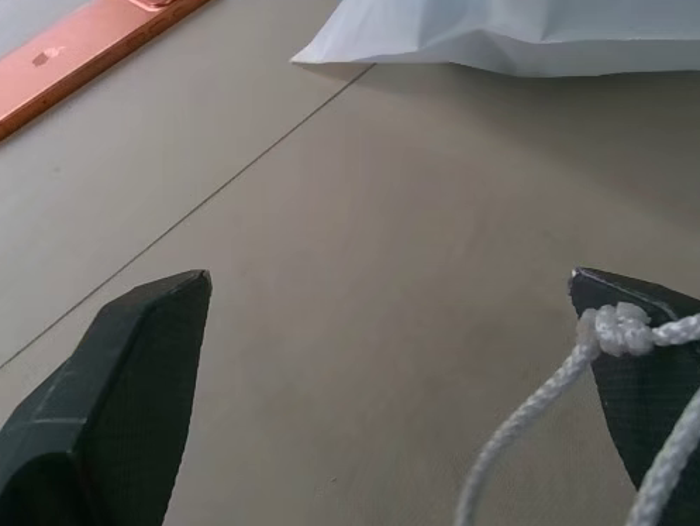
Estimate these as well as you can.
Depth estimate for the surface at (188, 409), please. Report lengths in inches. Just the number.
3.3
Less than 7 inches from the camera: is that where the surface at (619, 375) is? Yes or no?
Yes
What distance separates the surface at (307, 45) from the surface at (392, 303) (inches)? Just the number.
5.8
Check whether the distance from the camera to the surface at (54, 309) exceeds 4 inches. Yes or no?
Yes
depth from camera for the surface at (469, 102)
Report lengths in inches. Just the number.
7.3
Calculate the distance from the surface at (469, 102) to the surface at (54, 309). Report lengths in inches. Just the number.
6.3
